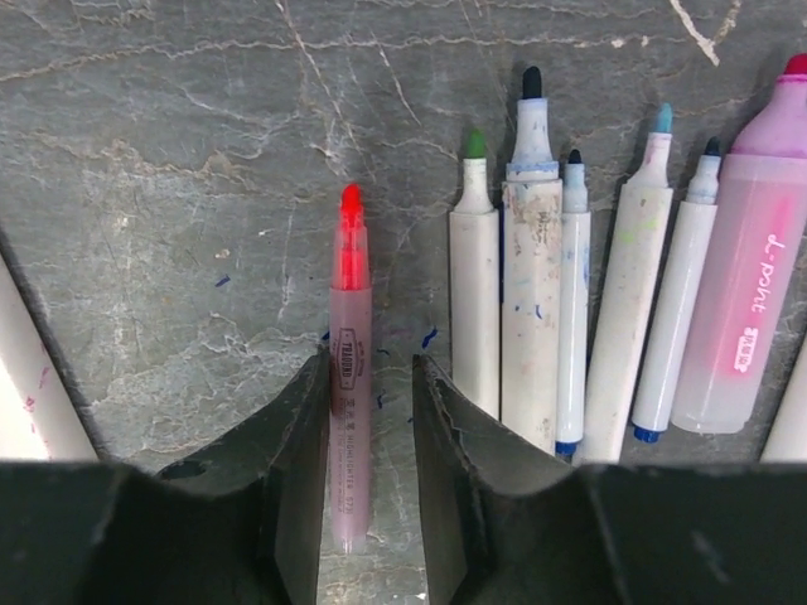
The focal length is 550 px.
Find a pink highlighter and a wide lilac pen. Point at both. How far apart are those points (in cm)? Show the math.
Pink highlighter: pixel (351, 314), depth ≈ 13.9 cm
Wide lilac pen: pixel (748, 277), depth ≈ 14.4 cm
Gap across the image ≈ 10.6 cm
Depth gap = 14.4 − 13.9 = 0.5 cm
Total distance = √(gap across the image² + depth gap²) = √(10.6² + 0.5²) = 10.6 cm
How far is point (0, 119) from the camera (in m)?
0.13
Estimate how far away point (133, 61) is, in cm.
12.7
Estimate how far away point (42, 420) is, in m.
0.14
